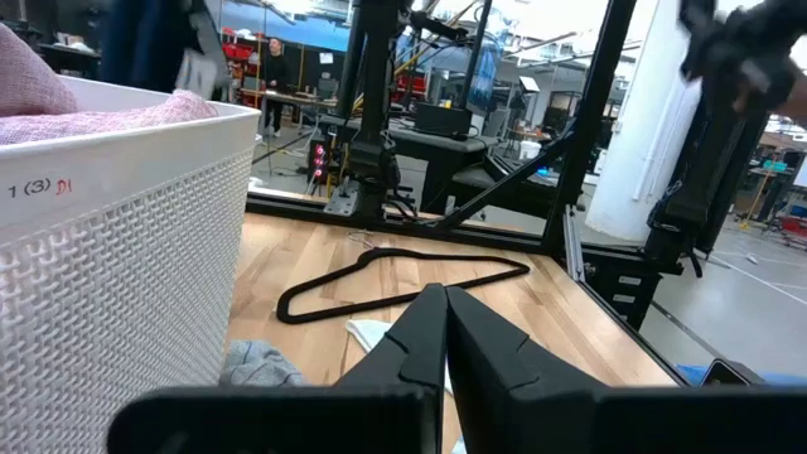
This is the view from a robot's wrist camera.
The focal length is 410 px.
Prompt: To spot the white perforated basket near (119, 247) near the end of an edge-to-edge sweep of the photo, should the sweep begin at the left or right edge?
Response: right

Prompt: If you faced the camera, which of your ears, right or left, would be farther from the large pink garment near (34, 96)?
Response: left

